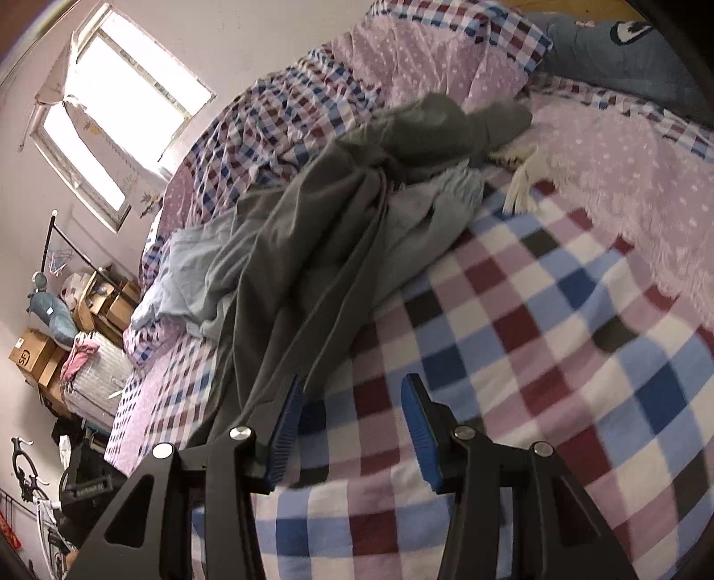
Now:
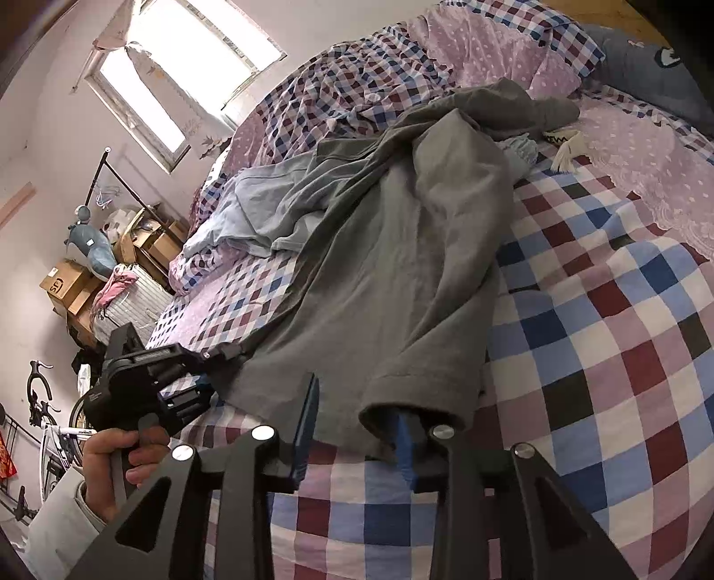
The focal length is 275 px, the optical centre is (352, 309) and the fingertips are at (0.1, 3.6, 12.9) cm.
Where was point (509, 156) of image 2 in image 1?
[442, 205]
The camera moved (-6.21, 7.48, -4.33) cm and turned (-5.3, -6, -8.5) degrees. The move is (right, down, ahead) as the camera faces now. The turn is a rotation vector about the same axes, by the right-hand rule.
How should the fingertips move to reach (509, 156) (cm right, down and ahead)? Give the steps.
Same point in image 1: (442, 205)
Lens distortion: too large to triangulate
Depth: about 21.6 cm
Right of the camera: about 16.2 cm
Down from the camera: about -15.7 cm
Offset = (right, down, depth) - fingertips = (16.2, -15.7, 21.6) - (0.1, 3.6, 12.9) = (16.1, -19.3, 8.7) cm
Would the fingertips close on that exact spot? no
